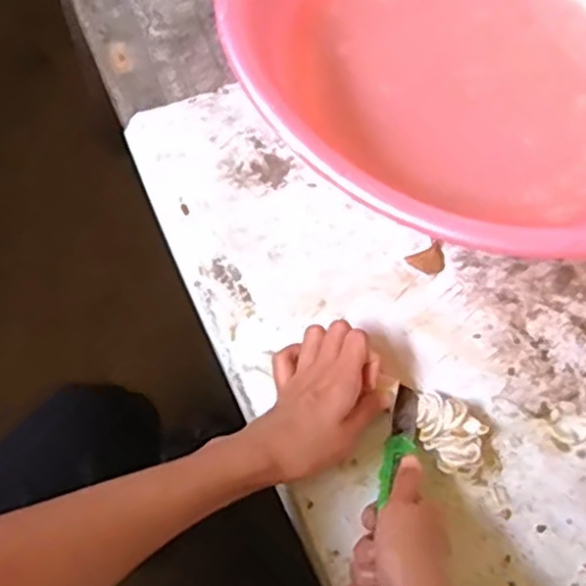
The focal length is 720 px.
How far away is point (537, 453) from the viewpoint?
50.8 centimetres

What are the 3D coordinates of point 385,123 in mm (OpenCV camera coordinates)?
(79, -144, 613)

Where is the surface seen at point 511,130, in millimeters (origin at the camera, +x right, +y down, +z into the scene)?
(187, -139, 616)

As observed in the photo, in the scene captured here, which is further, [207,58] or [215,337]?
[207,58]

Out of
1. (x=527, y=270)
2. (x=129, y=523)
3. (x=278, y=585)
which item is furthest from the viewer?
(x=278, y=585)

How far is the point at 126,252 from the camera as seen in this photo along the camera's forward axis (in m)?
1.300

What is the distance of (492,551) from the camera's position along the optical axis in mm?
484

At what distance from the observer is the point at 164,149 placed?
59.9 cm

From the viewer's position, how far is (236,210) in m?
0.580

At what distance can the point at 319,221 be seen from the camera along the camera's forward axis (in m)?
0.579

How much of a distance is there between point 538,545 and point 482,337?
0.493ft

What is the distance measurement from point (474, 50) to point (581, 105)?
10.4cm

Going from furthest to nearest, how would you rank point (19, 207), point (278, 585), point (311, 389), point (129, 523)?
point (19, 207)
point (278, 585)
point (311, 389)
point (129, 523)

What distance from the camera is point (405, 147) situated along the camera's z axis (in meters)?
0.607

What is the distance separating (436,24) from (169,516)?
0.481 meters

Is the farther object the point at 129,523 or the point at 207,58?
the point at 207,58

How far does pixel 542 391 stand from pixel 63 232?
998 mm

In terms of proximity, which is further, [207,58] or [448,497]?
[207,58]

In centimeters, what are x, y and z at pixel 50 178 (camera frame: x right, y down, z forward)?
(-43.8, -20.6, 131.1)

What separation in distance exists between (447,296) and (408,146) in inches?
5.45

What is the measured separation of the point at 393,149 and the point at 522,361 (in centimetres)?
20.4

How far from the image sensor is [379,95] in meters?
0.618

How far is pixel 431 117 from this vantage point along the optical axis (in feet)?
2.036
